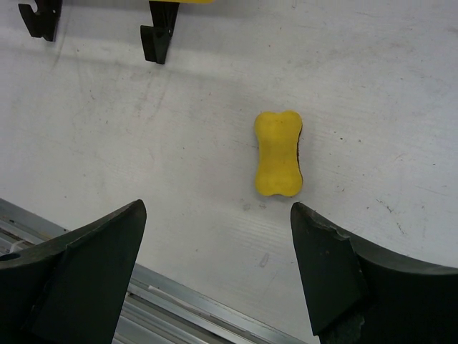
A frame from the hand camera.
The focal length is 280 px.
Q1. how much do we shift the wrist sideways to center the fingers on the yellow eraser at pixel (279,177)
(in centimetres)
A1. 5 centimetres right.

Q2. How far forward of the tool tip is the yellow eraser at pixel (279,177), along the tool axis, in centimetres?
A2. 7 centimetres.

